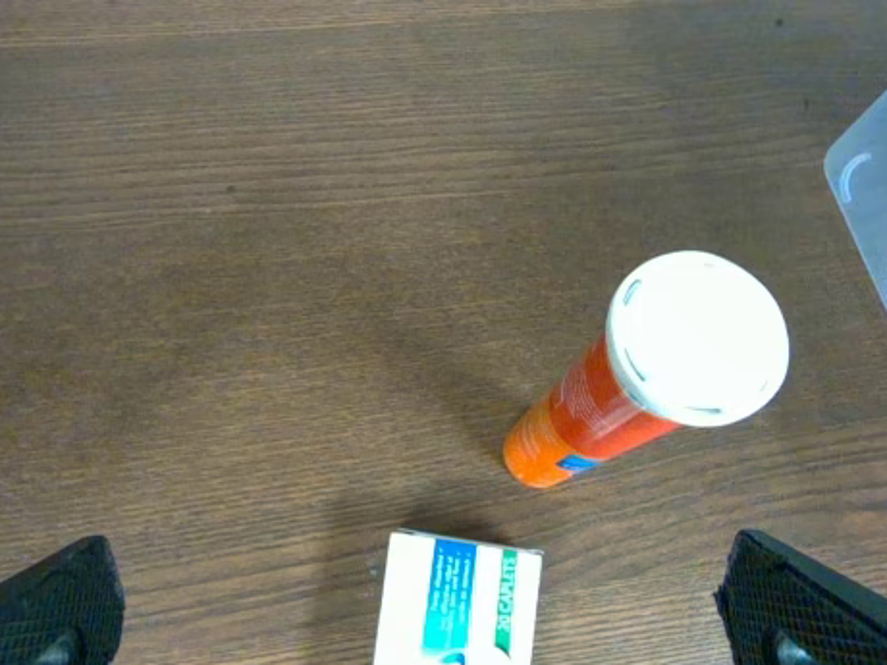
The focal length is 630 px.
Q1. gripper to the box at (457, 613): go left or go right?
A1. Right!

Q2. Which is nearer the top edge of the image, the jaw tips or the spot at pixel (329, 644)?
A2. The jaw tips are closer to the top edge than the spot at pixel (329, 644).

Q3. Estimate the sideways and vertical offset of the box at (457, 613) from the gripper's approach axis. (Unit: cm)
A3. In gripper coordinates, pointing the fingers straight at the box at (457, 613) calls for a shift of 1.0 centimeters to the right and 9.1 centimeters down.

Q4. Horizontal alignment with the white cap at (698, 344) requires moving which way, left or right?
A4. Right, that's it.

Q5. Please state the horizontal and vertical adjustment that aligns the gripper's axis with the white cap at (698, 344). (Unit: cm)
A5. You'd move 5.1 centimeters to the right and 2.2 centimeters up.

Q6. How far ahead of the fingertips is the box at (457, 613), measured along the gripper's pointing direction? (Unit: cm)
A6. That'd be 7.1 centimeters.

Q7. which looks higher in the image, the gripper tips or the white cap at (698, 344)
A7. In the image, the white cap at (698, 344) appears higher than the gripper tips.

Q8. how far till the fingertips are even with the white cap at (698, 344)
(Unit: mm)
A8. The white cap at (698, 344): 34 millimeters.

